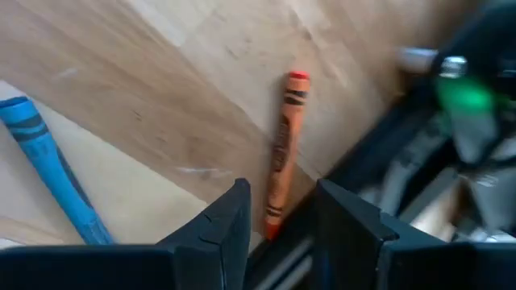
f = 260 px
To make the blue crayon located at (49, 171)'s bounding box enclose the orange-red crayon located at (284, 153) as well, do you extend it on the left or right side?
right
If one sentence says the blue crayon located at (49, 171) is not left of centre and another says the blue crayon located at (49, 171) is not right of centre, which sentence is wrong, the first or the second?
the first
